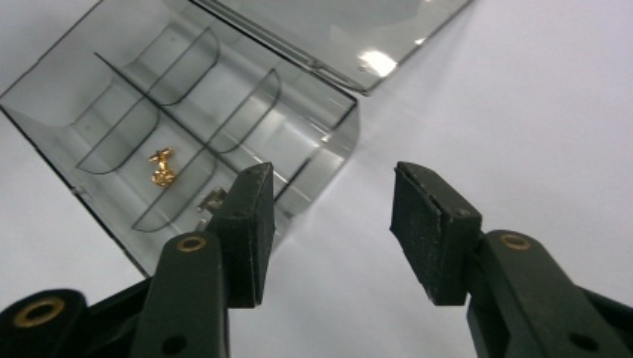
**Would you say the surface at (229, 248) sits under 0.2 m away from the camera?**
Yes

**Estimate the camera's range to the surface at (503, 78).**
Roughly 0.186 m from the viewpoint.

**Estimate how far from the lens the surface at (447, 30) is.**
About 0.202 m.

